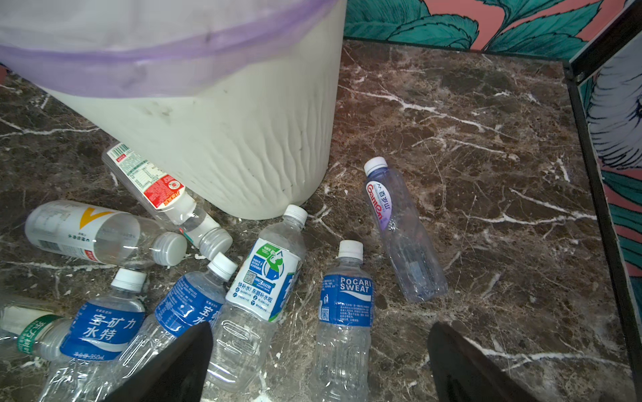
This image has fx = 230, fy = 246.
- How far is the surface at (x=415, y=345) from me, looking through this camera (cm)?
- Around 27.9 cm.
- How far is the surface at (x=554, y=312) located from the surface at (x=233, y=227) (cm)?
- Around 44.2 cm.
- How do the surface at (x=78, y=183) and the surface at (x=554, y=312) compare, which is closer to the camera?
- The surface at (x=554, y=312).
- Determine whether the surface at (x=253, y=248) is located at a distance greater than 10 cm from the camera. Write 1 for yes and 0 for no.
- 1
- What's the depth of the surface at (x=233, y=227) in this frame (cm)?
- Around 34.1 cm.
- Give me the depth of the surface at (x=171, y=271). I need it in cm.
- Around 32.2 cm.
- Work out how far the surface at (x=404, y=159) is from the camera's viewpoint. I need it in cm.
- Around 36.8 cm.
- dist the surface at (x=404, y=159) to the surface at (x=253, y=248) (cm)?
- Around 26.7 cm.
